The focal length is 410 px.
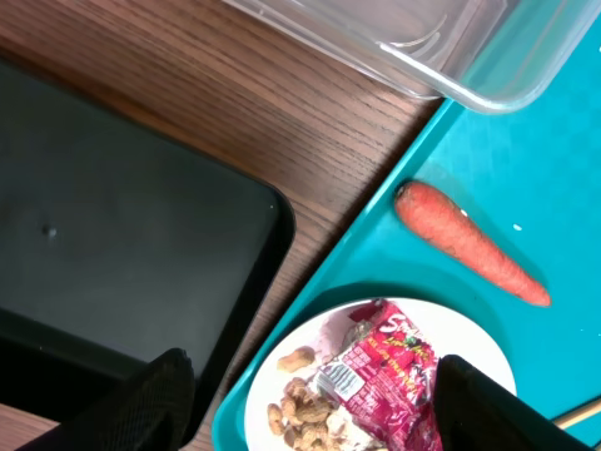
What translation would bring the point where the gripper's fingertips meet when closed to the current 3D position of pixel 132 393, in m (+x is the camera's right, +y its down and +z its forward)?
(-0.031, -0.005, -0.025)

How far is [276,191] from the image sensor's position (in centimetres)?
25.1

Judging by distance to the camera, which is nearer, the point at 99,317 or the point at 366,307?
the point at 366,307

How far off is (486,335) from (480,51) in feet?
0.563

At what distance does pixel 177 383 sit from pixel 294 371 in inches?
7.95

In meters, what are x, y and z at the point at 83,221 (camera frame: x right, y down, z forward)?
(-0.134, -0.003, 0.255)

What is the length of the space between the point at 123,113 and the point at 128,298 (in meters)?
0.117

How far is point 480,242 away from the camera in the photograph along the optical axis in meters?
0.240

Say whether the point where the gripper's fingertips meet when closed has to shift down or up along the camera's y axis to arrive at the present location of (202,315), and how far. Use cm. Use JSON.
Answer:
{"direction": "down", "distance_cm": 2.6}

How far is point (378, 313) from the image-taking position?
24.4 cm

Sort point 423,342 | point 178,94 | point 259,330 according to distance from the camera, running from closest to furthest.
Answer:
point 178,94 < point 423,342 < point 259,330

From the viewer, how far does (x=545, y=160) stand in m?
0.249

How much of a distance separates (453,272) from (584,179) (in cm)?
10.1

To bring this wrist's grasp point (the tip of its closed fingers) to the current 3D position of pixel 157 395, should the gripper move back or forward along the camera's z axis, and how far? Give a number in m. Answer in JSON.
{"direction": "back", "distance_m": 0.019}

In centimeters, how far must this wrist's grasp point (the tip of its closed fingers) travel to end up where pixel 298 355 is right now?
18.7

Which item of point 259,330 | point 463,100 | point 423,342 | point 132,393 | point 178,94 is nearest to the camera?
point 132,393

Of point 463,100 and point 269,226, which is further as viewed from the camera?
point 269,226

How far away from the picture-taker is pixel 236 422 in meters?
0.287

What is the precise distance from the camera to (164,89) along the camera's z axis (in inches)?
9.36

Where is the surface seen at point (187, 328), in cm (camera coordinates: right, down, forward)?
(-7.6, 6.9, 27.6)

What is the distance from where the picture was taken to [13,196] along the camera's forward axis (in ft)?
0.822

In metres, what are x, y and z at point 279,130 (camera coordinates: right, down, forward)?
(-0.012, -0.057, 0.245)

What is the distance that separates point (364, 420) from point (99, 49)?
277 mm

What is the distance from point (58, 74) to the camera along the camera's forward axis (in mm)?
234

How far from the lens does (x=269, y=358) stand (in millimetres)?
262

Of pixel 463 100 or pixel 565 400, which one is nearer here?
pixel 463 100

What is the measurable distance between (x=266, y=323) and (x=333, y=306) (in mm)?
48
